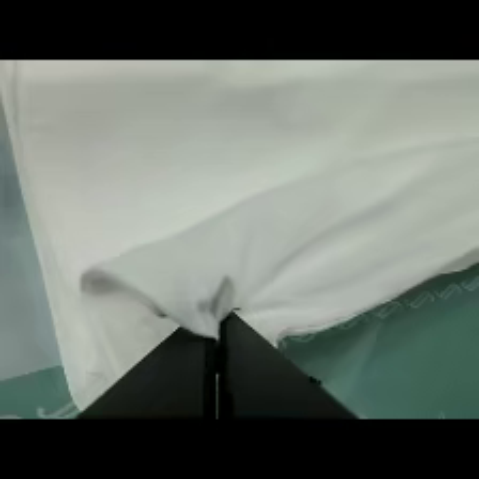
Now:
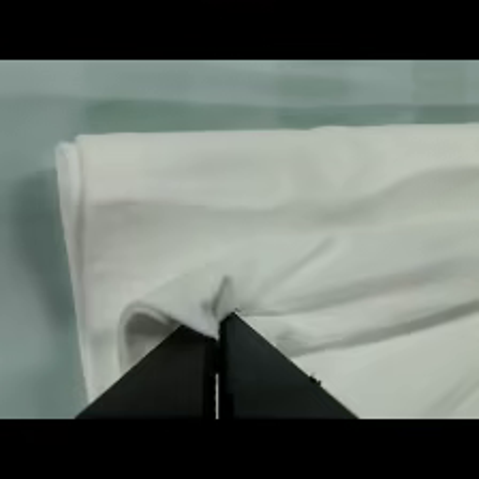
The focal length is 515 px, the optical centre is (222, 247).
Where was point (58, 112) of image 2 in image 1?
out of view
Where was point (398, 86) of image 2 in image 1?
out of view
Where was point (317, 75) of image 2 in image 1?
out of view
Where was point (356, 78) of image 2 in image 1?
out of view
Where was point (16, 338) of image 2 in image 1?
out of view
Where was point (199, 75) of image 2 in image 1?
out of view
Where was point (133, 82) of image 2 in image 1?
out of view
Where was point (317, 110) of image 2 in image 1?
out of view
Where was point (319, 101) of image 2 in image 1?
out of view
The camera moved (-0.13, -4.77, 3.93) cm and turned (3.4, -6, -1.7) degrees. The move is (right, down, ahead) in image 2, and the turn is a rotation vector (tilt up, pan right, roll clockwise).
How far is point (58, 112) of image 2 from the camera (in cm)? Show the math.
In image 1: out of view, so can't triangulate
Depth: about 16.6 cm
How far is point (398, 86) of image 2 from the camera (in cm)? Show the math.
In image 1: out of view, so can't triangulate
Depth: about 23.7 cm
